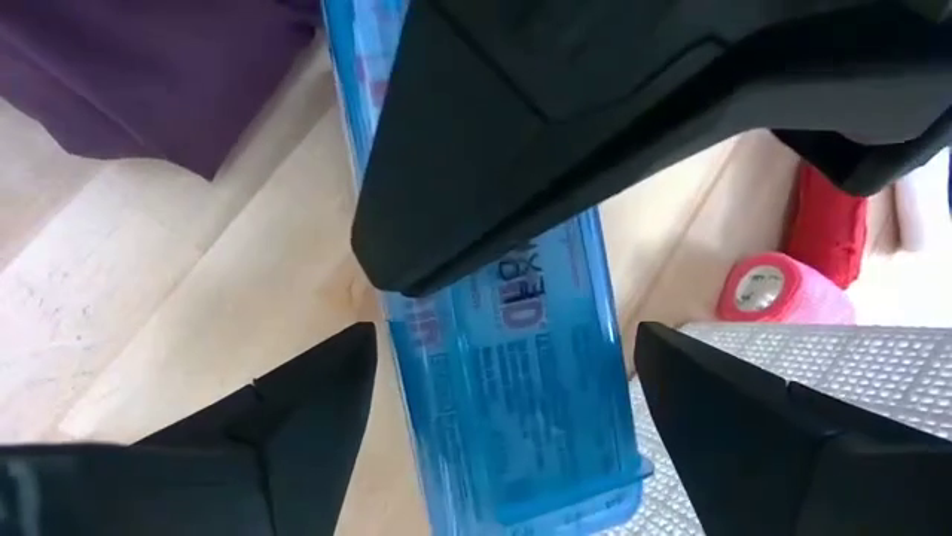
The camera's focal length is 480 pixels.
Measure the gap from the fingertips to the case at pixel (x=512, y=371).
0.3 inches
